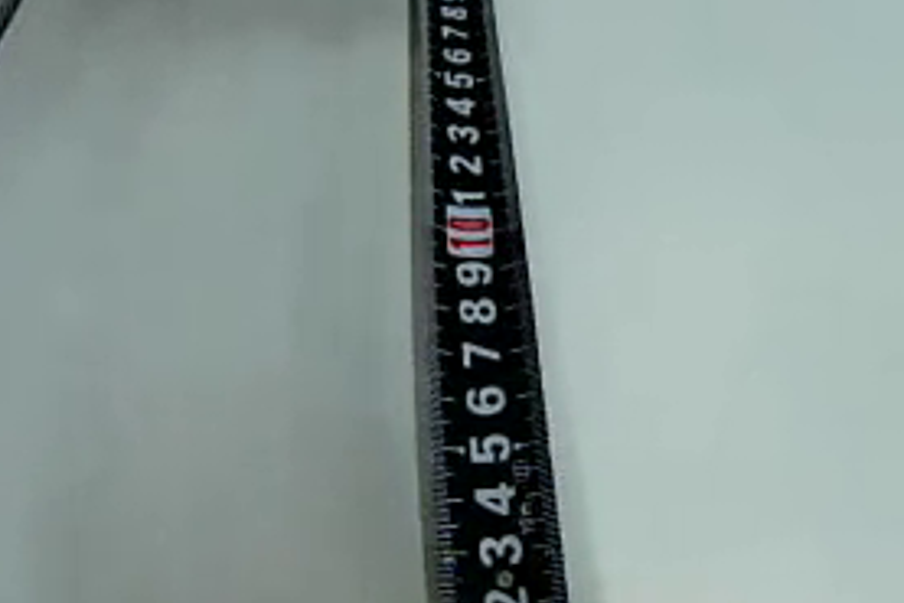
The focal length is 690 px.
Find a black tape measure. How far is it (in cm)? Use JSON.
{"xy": [500, 594], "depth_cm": 10.6}
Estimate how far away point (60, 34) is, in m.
0.215
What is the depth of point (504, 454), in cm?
11.9
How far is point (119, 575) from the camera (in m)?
0.133
